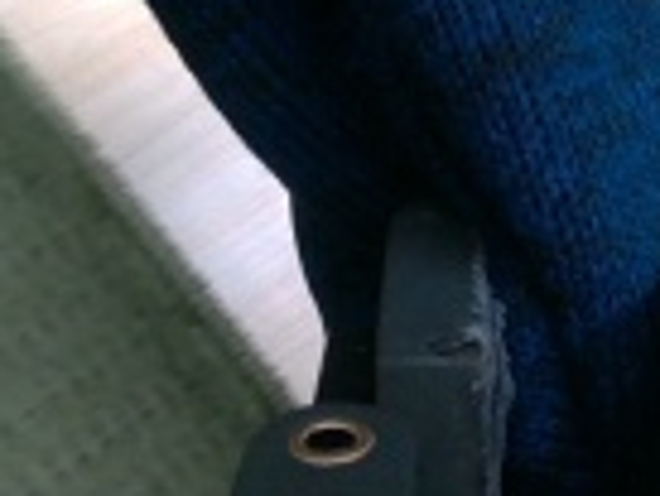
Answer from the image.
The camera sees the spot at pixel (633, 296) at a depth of 3.6 inches.
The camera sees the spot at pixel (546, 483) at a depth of 3.7 inches.
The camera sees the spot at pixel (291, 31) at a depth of 4.4 inches.
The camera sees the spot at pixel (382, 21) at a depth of 3.8 inches.
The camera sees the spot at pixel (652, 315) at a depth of 3.6 inches.
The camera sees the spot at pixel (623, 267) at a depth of 3.6 inches.
